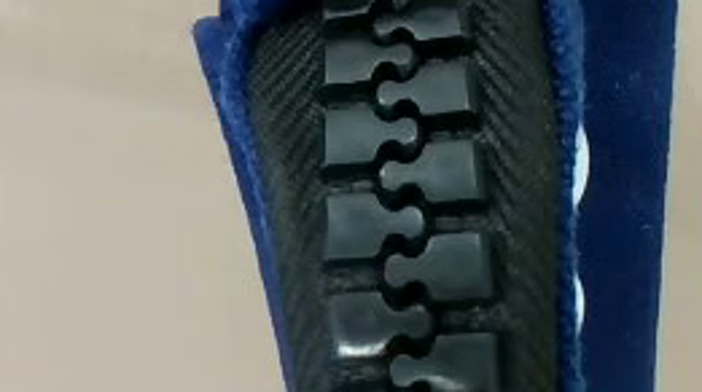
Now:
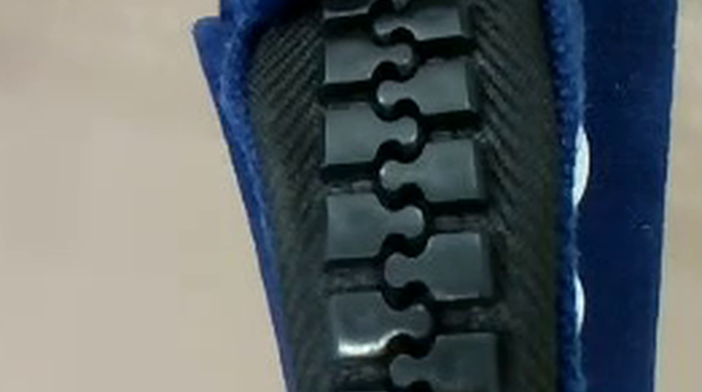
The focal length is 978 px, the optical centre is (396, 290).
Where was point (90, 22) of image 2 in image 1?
out of view
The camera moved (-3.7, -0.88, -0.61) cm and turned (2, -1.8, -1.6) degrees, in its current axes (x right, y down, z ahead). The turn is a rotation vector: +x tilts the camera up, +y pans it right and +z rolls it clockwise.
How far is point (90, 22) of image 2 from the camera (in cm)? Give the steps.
Match in image 1: out of view, so can't triangulate
Estimated depth ~ 37.8 cm
